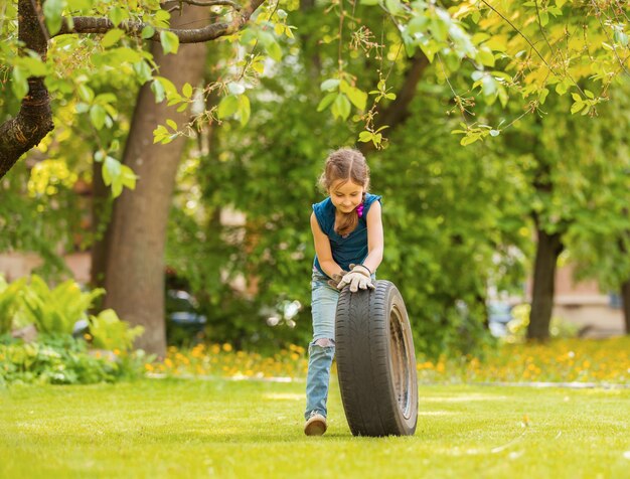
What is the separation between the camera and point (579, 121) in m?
17.1

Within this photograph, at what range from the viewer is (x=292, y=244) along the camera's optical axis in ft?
47.9

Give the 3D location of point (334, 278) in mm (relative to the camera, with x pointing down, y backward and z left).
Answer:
(243, -6121, -123)

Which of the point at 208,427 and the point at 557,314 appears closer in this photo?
the point at 208,427

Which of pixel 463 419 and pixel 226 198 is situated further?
pixel 226 198

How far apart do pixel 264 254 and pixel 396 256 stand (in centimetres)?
223

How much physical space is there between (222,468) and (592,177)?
15927 millimetres

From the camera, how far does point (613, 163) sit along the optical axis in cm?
1853

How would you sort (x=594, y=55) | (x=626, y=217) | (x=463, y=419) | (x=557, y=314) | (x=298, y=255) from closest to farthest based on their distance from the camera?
(x=463, y=419) → (x=594, y=55) → (x=298, y=255) → (x=626, y=217) → (x=557, y=314)

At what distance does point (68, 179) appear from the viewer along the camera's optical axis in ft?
60.6

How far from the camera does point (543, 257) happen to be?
22578mm

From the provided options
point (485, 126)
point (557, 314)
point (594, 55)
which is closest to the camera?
point (485, 126)

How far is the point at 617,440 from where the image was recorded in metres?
5.59

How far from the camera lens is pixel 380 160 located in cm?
1520

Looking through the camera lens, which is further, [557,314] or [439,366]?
[557,314]

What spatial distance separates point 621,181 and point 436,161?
6.68 m

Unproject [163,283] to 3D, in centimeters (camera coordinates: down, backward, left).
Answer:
(60, -1349, 209)

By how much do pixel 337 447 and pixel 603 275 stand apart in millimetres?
19067

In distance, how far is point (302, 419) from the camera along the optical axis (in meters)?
7.33

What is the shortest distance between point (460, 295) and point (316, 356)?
10.3 metres

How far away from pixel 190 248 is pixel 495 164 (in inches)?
198

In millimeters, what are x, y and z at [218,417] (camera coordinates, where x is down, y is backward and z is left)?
(1359, -7469, 735)

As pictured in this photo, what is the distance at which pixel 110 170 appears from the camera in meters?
4.01
